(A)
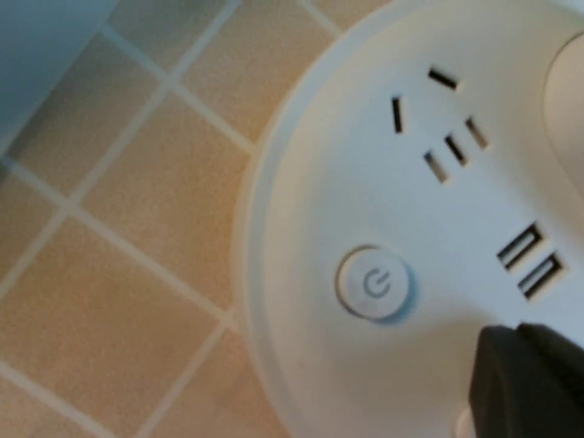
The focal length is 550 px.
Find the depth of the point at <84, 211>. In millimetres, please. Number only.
134

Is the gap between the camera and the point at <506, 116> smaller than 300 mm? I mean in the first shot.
Yes.

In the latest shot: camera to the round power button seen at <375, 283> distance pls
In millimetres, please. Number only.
115

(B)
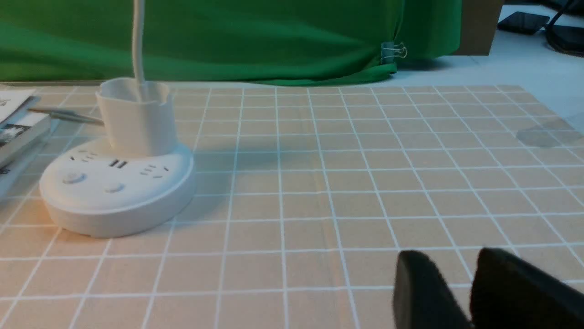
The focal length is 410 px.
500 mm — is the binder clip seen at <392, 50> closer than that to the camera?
No.

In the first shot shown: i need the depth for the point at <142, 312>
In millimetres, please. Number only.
137

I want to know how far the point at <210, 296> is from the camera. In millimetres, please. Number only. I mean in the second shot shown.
301

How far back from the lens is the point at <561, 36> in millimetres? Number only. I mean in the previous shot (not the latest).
127

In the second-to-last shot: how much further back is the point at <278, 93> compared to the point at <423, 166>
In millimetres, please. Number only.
24

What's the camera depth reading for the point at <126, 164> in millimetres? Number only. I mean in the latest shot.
384

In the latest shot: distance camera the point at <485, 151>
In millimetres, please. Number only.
485

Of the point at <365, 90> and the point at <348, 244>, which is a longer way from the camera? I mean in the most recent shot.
point at <365, 90>

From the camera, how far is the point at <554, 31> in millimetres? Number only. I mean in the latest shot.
884

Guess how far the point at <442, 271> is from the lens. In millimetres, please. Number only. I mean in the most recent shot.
329

